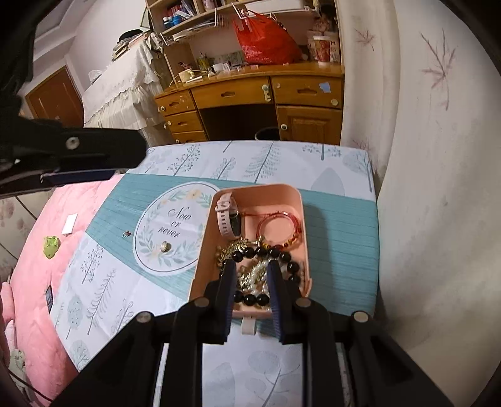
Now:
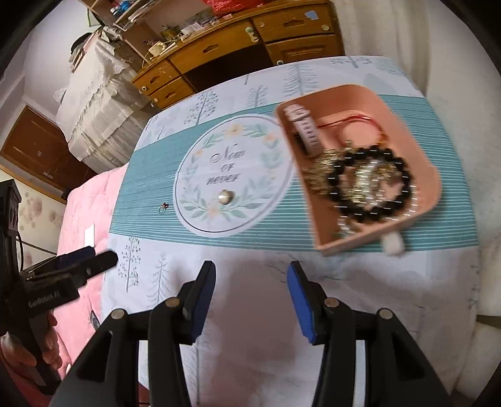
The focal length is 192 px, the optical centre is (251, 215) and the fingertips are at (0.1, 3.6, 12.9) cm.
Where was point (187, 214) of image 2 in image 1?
[138, 247]
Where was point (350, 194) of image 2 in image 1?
[241, 278]
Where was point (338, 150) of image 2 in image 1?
[250, 241]
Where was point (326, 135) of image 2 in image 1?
[252, 223]
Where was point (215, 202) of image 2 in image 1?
[158, 247]
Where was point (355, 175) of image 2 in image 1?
[254, 265]
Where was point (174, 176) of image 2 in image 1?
[142, 213]
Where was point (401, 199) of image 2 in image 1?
[270, 296]
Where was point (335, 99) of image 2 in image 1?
[271, 194]
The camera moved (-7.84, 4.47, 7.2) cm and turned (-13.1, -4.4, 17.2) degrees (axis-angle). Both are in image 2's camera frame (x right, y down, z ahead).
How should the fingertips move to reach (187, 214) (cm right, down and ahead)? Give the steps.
In image 1: (138, 247)
Lens distortion: too large to triangulate
Depth by eye: about 26.9 cm
Right of the camera: about -9.3 cm
Down from the camera: about -0.1 cm
From the fingertips = (right, down, depth) - fingertips = (-9.3, -0.1, 26.9) - (0.1, 3.6, 12.9) = (-9.4, -3.7, 14.0) cm
If I closed now, would that point be between the fingertips? no
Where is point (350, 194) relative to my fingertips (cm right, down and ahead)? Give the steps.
In image 1: (241, 278)
Lens distortion: too large to triangulate
Depth by eye: about 16.6 cm
Right of the camera: about 9.5 cm
Down from the camera: about -2.0 cm
From the fingertips = (right, down, depth) - fingertips = (9.5, -2.0, 16.6) - (0.1, 3.6, 12.9) = (9.4, -5.6, 3.7) cm
If I closed now, would that point be between the fingertips? no
